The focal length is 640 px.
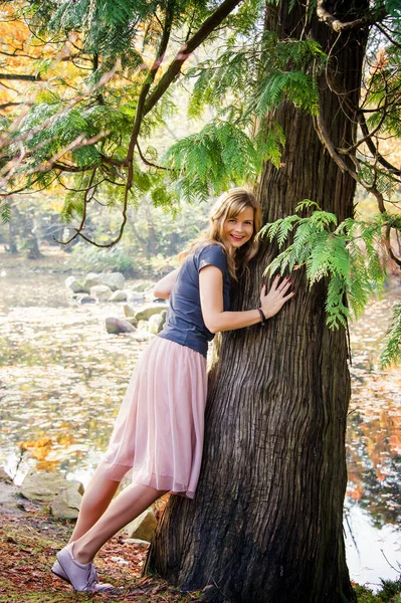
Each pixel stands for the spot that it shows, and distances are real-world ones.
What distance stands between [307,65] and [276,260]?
997 millimetres

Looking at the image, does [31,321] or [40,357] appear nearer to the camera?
[40,357]

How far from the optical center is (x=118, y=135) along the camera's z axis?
3.72 metres

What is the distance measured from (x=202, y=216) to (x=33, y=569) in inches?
782

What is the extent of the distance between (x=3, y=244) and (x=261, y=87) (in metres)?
28.5

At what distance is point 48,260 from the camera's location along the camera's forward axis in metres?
27.2

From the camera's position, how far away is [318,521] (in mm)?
3186

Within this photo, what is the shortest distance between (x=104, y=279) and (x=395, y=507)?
613 inches

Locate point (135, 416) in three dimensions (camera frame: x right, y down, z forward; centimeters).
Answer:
(-33, 59, 329)

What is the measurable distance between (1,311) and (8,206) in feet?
42.8

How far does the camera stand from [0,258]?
90.5 feet

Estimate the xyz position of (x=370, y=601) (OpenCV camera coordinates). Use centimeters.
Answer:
(97, 171, 368)

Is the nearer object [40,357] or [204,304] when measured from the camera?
[204,304]

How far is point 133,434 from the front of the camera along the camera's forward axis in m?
3.29

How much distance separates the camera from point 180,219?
23359 millimetres

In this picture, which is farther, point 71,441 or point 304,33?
point 71,441

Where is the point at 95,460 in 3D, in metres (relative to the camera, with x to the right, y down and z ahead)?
(-1.08, 1.64, 6.64)

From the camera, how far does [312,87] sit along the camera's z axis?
270 cm

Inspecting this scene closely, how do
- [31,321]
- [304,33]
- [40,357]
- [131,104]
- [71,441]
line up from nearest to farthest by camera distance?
[304,33] → [131,104] → [71,441] → [40,357] → [31,321]

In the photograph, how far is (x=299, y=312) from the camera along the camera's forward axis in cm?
315

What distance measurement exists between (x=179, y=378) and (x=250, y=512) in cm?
73

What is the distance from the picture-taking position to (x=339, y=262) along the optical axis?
242 centimetres

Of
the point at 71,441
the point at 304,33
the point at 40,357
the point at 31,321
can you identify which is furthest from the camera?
the point at 31,321
